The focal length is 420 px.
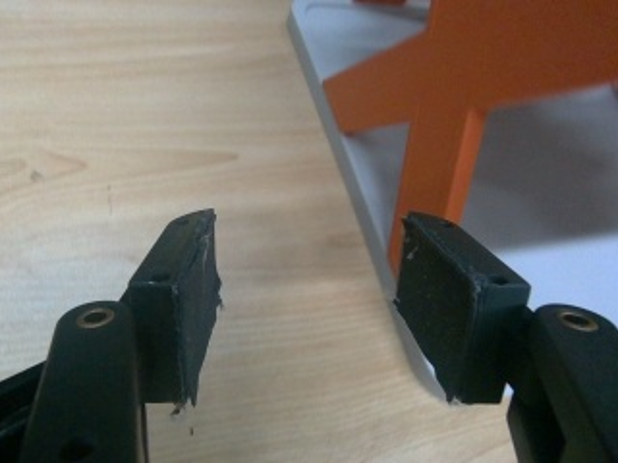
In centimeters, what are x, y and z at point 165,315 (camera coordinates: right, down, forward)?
(-2.5, 1.4, 7.0)

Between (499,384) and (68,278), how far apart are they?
152 mm

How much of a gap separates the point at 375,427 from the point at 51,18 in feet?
0.87

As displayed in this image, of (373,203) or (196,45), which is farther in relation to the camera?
(196,45)

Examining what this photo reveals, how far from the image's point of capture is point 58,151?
0.603ft

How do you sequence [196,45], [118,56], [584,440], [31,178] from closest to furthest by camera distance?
[584,440] → [31,178] → [118,56] → [196,45]

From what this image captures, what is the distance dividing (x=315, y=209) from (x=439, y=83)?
8.2 cm

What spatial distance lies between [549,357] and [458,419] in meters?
0.13

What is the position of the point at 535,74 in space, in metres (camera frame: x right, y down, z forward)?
(0.062, -0.043, 0.120)

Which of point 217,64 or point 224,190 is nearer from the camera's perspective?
point 224,190

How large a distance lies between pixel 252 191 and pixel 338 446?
117 mm

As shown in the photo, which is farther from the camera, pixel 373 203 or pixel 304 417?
pixel 373 203

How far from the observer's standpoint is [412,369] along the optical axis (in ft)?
0.60

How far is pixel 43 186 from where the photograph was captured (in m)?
0.17

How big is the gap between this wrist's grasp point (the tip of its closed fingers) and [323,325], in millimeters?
74

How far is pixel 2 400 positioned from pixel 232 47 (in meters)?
0.23

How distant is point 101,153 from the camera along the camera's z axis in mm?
190

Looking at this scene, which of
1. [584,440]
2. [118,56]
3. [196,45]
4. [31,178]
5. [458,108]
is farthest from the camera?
[196,45]

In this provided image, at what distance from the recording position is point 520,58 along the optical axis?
12.4 centimetres

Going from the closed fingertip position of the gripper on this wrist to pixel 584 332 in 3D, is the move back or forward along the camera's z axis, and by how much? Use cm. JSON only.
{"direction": "back", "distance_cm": 4.6}

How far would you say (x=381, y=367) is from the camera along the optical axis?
7.03 inches

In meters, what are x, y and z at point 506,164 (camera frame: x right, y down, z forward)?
(0.113, -0.038, 0.253)

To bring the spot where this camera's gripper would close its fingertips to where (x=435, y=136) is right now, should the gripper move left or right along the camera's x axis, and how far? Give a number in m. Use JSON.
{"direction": "right", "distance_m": 0.046}

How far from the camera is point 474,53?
137 mm

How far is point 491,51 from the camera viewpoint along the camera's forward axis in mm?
132

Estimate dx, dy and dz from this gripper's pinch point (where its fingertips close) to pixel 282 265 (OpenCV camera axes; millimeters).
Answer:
(-11, 8, 75)

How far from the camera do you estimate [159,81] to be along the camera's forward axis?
0.22 m
